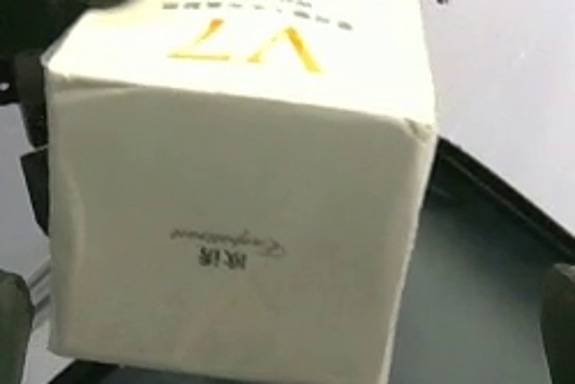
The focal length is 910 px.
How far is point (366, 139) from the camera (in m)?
0.128
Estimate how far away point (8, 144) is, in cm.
78.4
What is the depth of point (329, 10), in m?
0.156
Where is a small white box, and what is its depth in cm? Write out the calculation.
Location: (245, 121)
Opposite edges: (49, 157), (423, 195)
Apparent span = √((423 − 49)² + (195 − 157)²) = 376 px
Real span ≈ 5.5 cm
Depth = focal length × real span / apparent span = 910 × 5.5 / 376 = 13.3 cm
